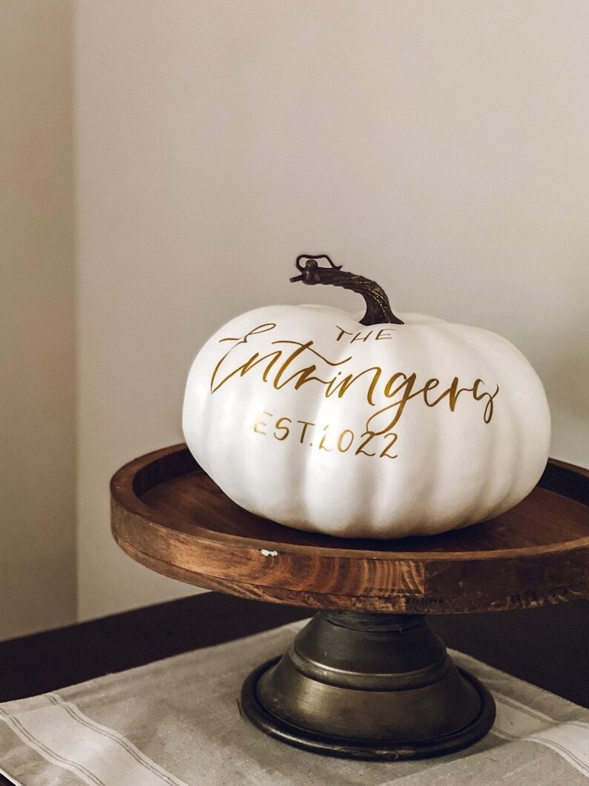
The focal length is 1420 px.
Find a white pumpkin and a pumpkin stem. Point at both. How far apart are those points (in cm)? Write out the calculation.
White pumpkin: pixel (365, 421), depth: about 82.7 cm
Pumpkin stem: pixel (349, 282), depth: about 89.8 cm
Difference in the image plane: about 8.7 cm
Depth difference = 89.8 - 82.7 = 7.1 cm
Distance = sqrt(difference in the image plane^2 + depth difference^2) = sqrt(8.7^2 + 7.1^2) = 11.2 cm
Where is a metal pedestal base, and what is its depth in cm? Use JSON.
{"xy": [368, 689], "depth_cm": 86.3}
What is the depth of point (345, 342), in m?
0.874
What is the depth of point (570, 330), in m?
1.056
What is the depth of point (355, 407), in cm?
83.0
